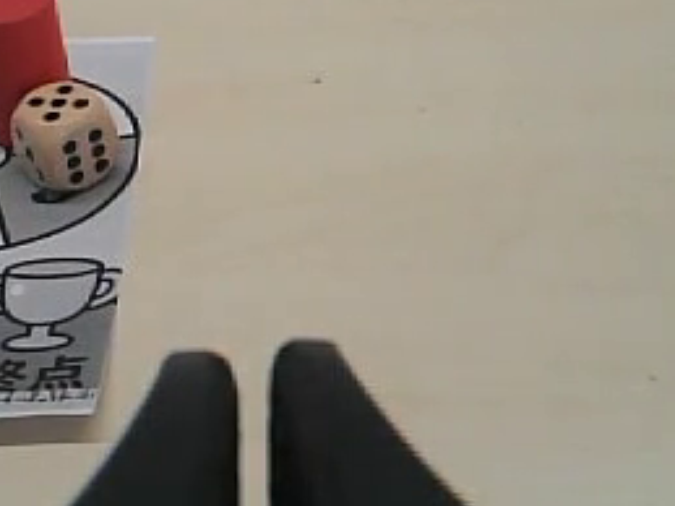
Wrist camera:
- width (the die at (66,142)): 0.037 metres
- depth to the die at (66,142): 0.436 metres
